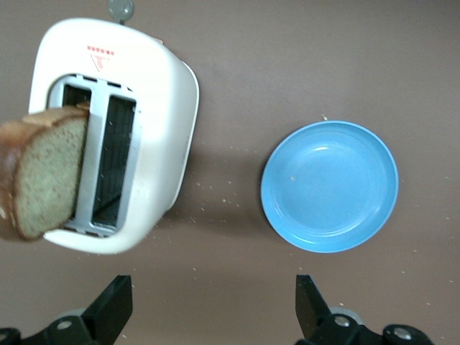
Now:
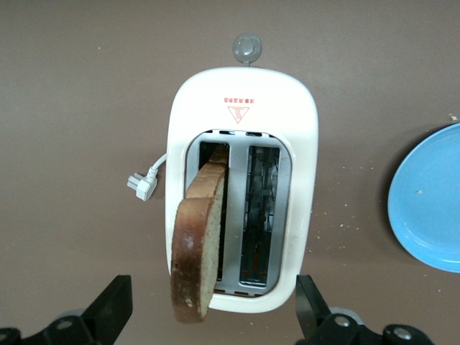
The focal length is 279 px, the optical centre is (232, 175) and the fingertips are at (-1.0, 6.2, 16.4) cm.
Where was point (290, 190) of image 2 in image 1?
[142, 141]
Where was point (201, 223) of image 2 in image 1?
[22, 140]
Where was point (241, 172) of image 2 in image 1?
[100, 119]
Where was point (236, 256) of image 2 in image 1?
[89, 197]
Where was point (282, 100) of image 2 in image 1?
[140, 58]
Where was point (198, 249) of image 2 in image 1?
[13, 162]
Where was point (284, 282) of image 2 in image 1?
[130, 226]
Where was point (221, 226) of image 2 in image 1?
[79, 167]
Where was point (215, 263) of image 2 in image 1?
[65, 199]
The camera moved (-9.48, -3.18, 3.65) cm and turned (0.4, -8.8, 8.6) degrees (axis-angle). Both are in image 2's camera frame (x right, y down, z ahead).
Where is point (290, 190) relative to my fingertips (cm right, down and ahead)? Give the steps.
Same point in image 1: (142, 141)
Lens distortion: small
Corrected for the turn = (142, 141) rotated by (-0.4, 8.8, -8.6) degrees = (184, 154)
Parallax in x = 184 − 290 = -106 px
Pixels from centre = 184 − 232 = -48 px
Depth = (focal length × move right − pixels from centre × move ahead) / parallax = (279 × (-9.48) − (-48) × 3.65) / (-106) = (-2644.92 − (-175.2)) / (-106) = -2469.72 / (-106) = 23.3 cm
Right of the camera = (x − centre x) × depth / focal length = (290 − 232) × 23.3 / 279 = 4.8 cm
Down from the camera = (y − centre y) × depth / focal length = (190 − 175) × 23.3 / 279 = 1.3 cm
From the fingertips = (right, down, depth) − fingertips = (4.8, 1.3, 23.3) − (-1.0, 6.2, 16.4) = (5.8, -4.9, 6.9) cm
Between the fingers? no
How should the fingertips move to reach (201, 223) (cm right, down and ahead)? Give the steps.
Same point in image 1: (22, 140)
Lens distortion: small
Corrected for the turn = (22, 140) rotated by (-0.4, 8.8, -8.6) degrees = (80, 171)
Parallax in x = 80 − 201 = -121 px
Pixels from centre = 80 − 232 = -152 px
Depth = (focal length × move right − pixels from centre × move ahead) / parallax = (279 × (-9.48) − (-152) × 3.65) / (-121) = (-2644.92 − (-554.8)) / (-121) = -2090.12 / (-121) = 17.3 cm
Right of the camera = (x − centre x) × depth / focal length = (201 − 232) × 17.3 / 279 = -1.9 cm
Down from the camera = (y − centre y) × depth / focal length = (223 − 175) × 17.3 / 279 = 3.0 cm
From the fingertips = (right, down, depth) − fingertips = (-1.9, 3.0, 17.3) − (-1.0, 6.2, 16.4) = (-0.9, -3.2, 0.9) cm
Between the fingers? no
